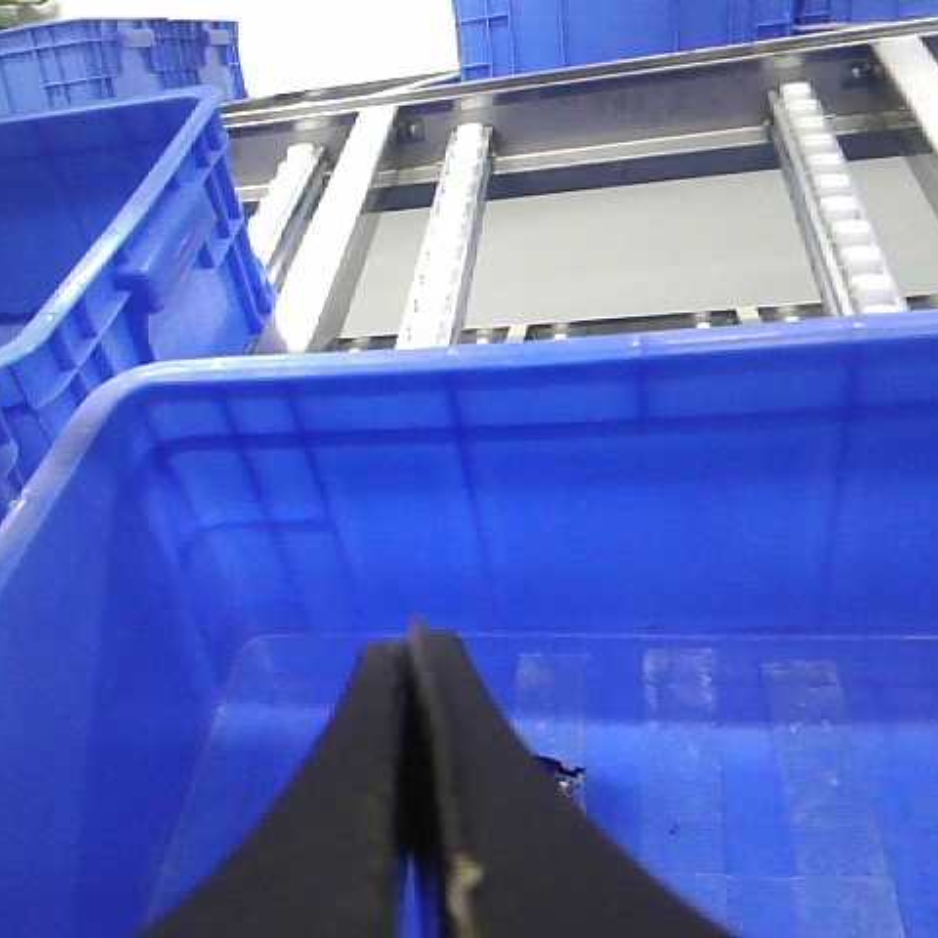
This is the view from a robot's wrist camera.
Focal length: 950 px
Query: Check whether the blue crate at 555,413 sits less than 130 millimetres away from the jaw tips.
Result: No
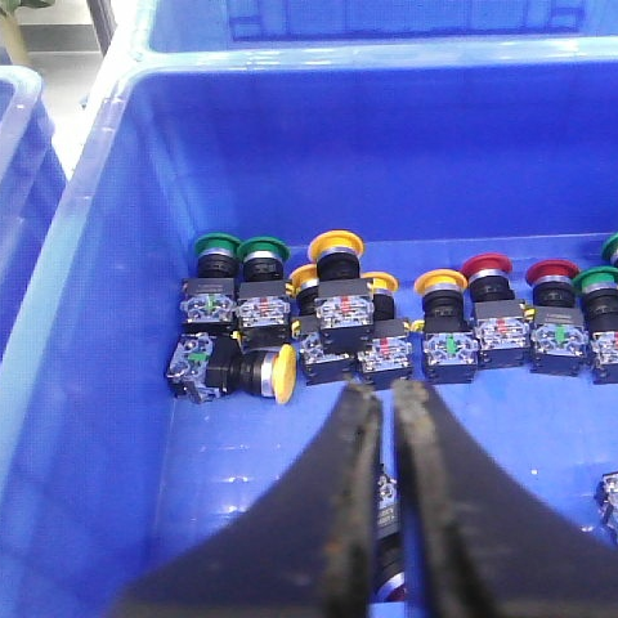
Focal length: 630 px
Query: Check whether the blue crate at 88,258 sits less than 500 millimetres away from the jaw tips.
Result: Yes
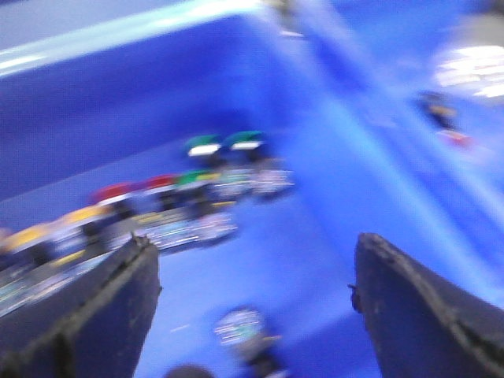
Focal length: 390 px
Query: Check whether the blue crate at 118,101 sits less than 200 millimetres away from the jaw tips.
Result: No
